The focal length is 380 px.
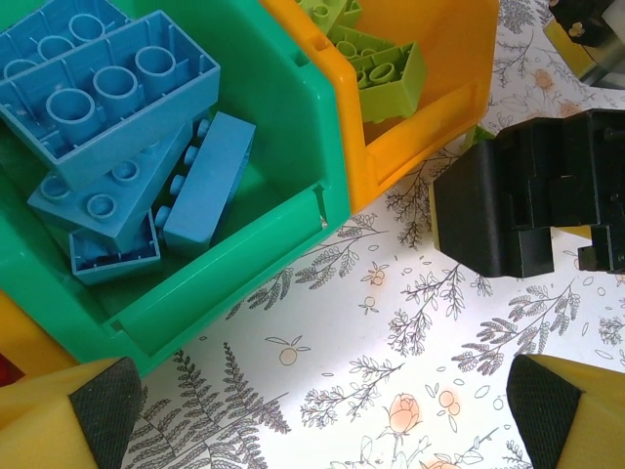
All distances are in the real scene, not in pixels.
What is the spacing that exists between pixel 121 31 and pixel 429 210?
0.18 metres

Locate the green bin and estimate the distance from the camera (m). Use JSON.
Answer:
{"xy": [244, 283], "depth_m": 0.155}

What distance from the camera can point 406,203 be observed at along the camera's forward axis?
232mm

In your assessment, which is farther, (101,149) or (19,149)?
(19,149)

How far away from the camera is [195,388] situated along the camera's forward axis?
167 millimetres

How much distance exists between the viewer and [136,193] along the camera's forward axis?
140mm

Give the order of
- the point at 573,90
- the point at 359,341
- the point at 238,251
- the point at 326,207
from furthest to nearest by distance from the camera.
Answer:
the point at 573,90 → the point at 359,341 → the point at 326,207 → the point at 238,251

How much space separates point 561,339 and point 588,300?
3.9 centimetres

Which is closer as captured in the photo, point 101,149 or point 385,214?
point 101,149

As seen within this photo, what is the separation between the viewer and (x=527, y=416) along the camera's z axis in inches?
3.39

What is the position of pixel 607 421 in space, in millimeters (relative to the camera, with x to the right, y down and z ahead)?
(49, 31, 63)

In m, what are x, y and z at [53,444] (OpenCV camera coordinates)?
(-0.046, 0.037, 0.066)

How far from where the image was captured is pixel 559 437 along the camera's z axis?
0.08 m

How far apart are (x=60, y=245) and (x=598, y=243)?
0.21 meters

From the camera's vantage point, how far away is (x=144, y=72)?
0.13m

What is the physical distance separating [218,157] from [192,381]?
0.327 ft

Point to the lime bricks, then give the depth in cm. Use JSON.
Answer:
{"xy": [386, 73], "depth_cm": 19.0}

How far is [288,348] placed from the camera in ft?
0.60

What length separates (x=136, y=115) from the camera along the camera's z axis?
0.393 ft
